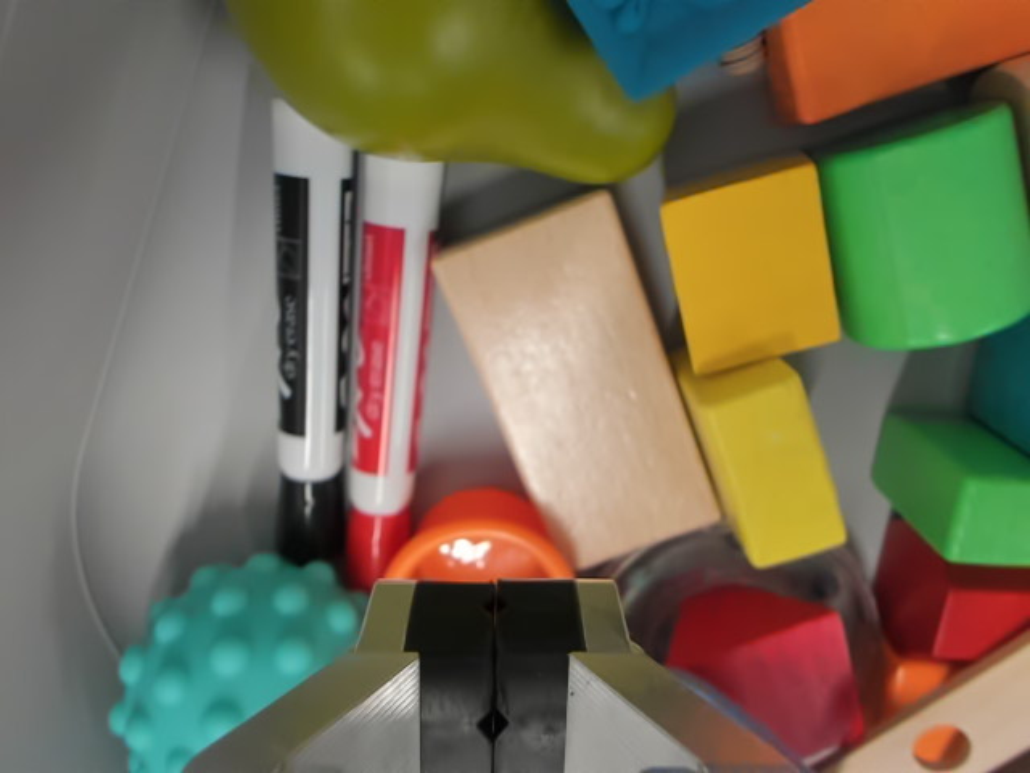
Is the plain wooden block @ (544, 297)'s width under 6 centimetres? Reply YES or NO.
YES
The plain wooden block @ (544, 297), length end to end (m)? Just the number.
0.088
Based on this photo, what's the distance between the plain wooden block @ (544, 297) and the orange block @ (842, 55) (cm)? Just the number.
8.3
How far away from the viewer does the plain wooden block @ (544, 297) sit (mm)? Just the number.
192
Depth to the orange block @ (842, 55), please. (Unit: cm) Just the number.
17.7
